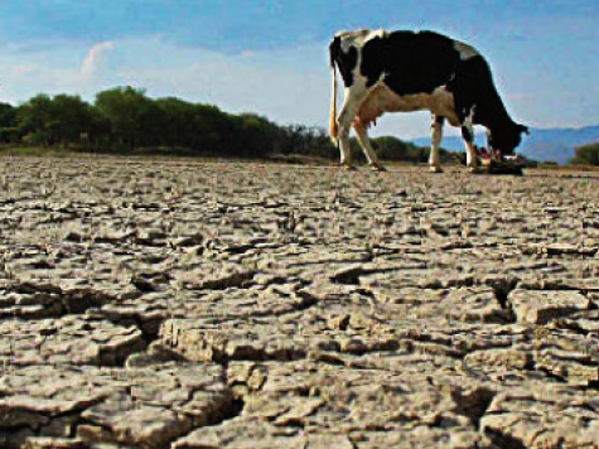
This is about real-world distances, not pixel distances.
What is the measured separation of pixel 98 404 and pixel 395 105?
9.66 metres

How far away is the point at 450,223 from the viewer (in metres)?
4.58

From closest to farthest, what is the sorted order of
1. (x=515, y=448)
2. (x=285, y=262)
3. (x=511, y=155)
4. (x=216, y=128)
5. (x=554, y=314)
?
1. (x=515, y=448)
2. (x=554, y=314)
3. (x=285, y=262)
4. (x=511, y=155)
5. (x=216, y=128)

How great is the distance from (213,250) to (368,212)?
1825mm

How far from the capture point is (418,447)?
1459 millimetres

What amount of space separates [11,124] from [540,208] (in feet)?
58.5

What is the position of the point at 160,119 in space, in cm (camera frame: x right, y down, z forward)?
(-309, -234, 1910)

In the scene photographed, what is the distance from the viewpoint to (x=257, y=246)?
361 centimetres

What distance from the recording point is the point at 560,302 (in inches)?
103

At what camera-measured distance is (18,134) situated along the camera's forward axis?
19158 millimetres

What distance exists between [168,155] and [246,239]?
1274 cm

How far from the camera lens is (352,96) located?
10.9 meters

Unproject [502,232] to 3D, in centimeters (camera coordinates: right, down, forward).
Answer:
(100, 4, 423)

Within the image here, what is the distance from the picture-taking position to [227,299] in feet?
8.39

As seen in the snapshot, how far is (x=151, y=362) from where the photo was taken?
1.94 metres

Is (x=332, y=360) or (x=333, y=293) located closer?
(x=332, y=360)

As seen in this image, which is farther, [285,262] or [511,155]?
[511,155]

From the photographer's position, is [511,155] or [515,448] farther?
[511,155]

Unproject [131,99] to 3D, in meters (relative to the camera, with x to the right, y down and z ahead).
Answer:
(-3.75, -2.80, 19.19)

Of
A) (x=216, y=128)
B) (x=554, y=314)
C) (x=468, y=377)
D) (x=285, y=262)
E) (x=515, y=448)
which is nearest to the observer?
(x=515, y=448)

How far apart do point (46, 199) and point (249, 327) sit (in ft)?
11.3

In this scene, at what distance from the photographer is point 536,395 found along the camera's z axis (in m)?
1.73

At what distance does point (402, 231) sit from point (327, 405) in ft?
8.59
